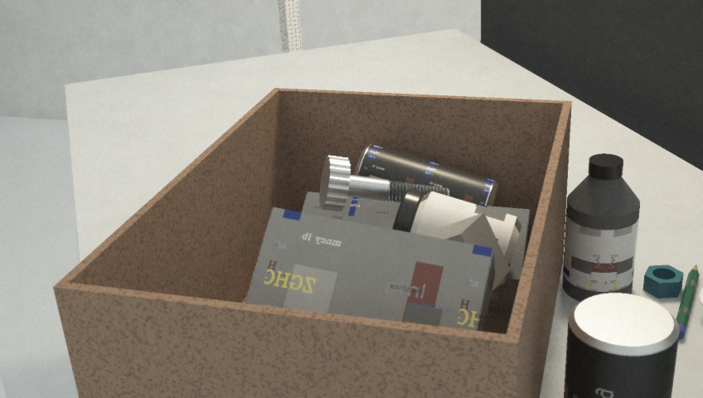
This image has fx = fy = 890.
Compute the depth of the bolt @ <361, 186> in camera coordinates. [centimeters] -> approximately 78.4cm
Not the pixel distance, the real one: how far is the pencil @ <687, 301> from the nut @ <663, 281>? [centimeters] -> approximately 2.9cm
Where along the depth axis is the bottle @ <600, 231>, counting from the camera? [centimeters] -> approximately 79.7cm
Is the spot at <112, 171> more remote from the camera than the nut @ <663, 281>? -> yes
Estimate the camera's range to the pencil @ <687, 301>. [centimeters] -> approximately 81.1cm
